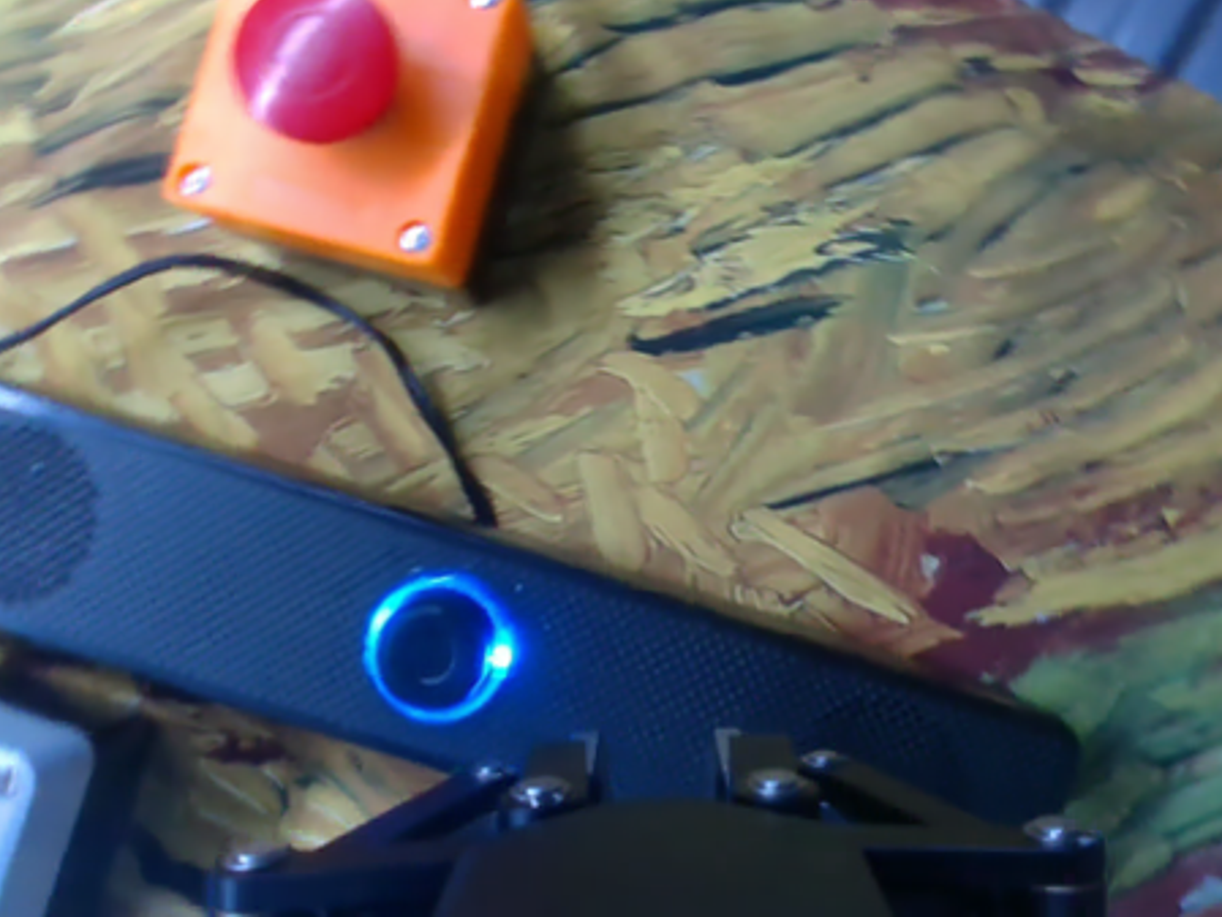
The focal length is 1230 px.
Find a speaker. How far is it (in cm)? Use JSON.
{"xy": [319, 608], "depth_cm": 31.3}
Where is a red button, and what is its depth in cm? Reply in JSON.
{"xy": [319, 50], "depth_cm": 29.0}
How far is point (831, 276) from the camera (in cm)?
36.9
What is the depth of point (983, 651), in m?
0.358
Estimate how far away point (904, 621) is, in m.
0.360
